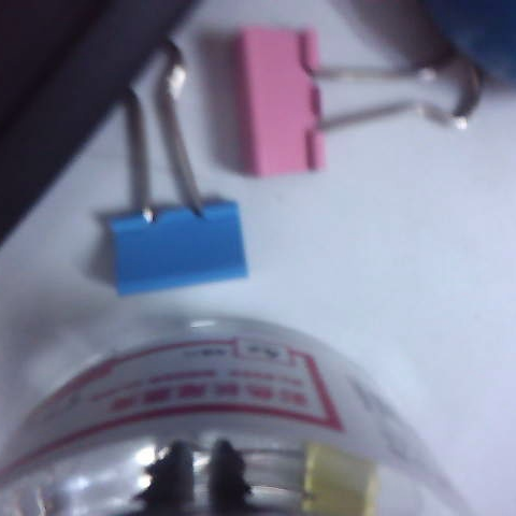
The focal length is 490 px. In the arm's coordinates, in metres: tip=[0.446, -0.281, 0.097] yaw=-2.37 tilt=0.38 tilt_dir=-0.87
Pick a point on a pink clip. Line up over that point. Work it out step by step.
Pink clip: pixel (275, 103)
Spot straight below the gripper: (208, 433)
Error right in the picture ≈ 0.011 m
Error up in the picture ≈ 0.066 m
Picture right, in the arm's axes = (cos(yaw), sin(yaw)) = (cos(-2.37), sin(-2.37)) = (-0.717, -0.697)
Picture up, in the arm's axes = (-sin(yaw), cos(yaw)) = (0.697, -0.717)
Move = error right · picture right + error up · picture up = 0.011 · (-0.717, -0.697) + 0.066 · (0.697, -0.717) = (0.038, -0.055) m
Target = tip + move = (0.446, -0.281) + (0.038, -0.055) = (0.484, -0.336) m
Distance to move = √(0.038² + (-0.055)²) = 0.067 m
Lined up before moving (within 0.02 m)? 0.067 ≥ 0.02, so no
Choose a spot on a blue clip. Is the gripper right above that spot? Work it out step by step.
Blue clip: pixel (181, 245)
Spot straight below the gripper: (208, 433)
Error right in the picture ≈ -0.006 m
Error up in the picture ≈ 0.040 m
Picture right, in the arm's axes = (cos(yaw), sin(yaw)) = (cos(-2.37), sin(-2.37)) = (-0.717, -0.697)
Picture up, in the arm's axes = (-sin(yaw), cos(yaw)) = (0.697, -0.717)
Move = error right · picture right + error up · picture up = -0.006 · (-0.717, -0.697) + 0.040 · (0.697, -0.717) = (0.032, -0.024) m
Target = tip + move = (0.446, -0.281) + (0.032, -0.024) = (0.478, -0.305) m
Distance to move = √(0.032² + (-0.024)²) = 0.040 m
Lined up (within 0.02 m)? 0.040 ≥ 0.02, so no
